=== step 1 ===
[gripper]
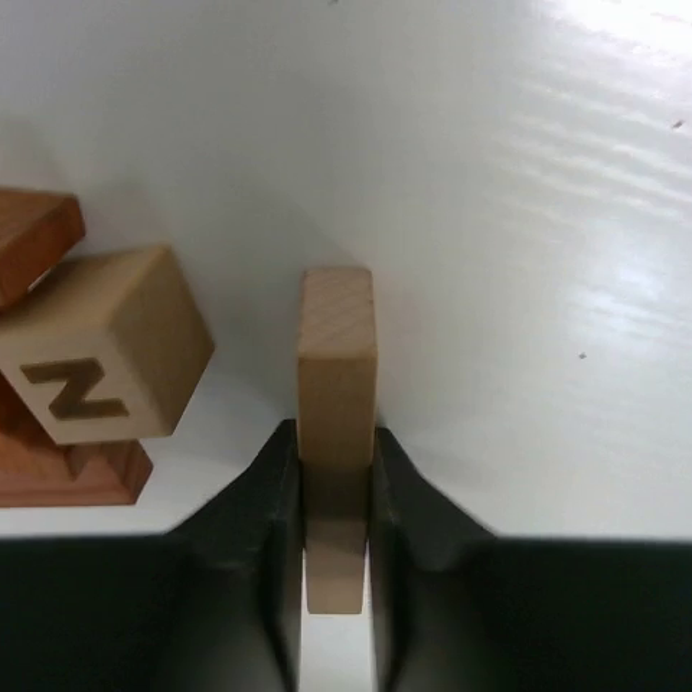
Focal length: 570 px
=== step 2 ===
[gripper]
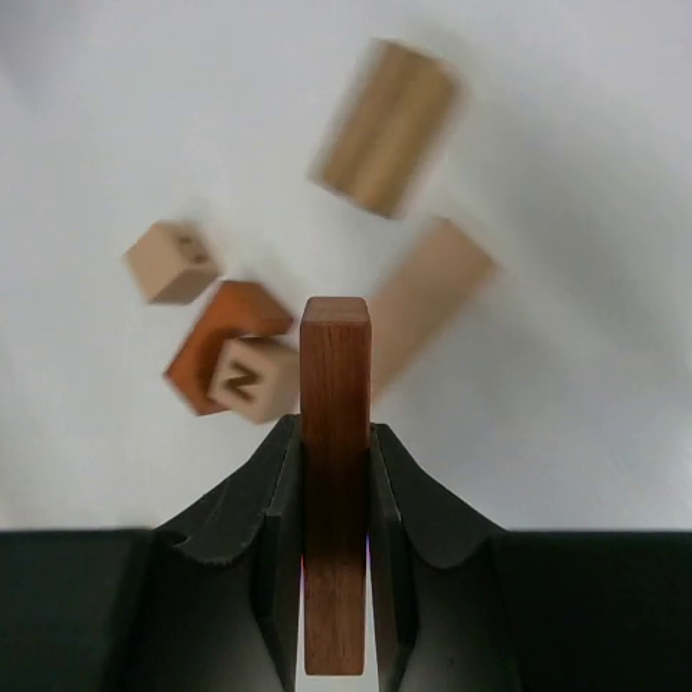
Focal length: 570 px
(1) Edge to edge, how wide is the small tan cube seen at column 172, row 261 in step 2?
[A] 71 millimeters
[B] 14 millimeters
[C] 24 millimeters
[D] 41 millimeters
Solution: D
